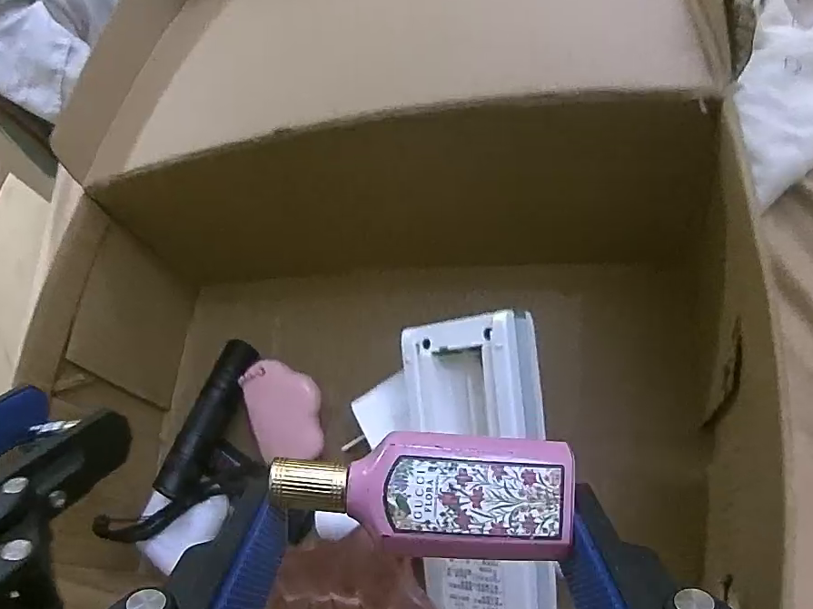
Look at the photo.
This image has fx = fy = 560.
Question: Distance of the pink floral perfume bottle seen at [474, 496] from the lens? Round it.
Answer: Depth: 11 centimeters.

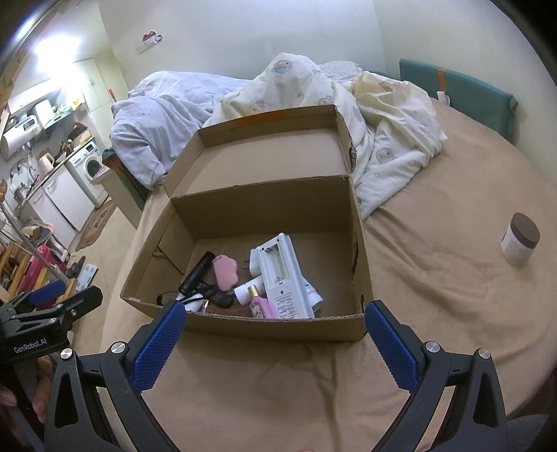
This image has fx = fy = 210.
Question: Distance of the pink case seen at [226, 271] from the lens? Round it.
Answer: Depth: 31 centimeters.

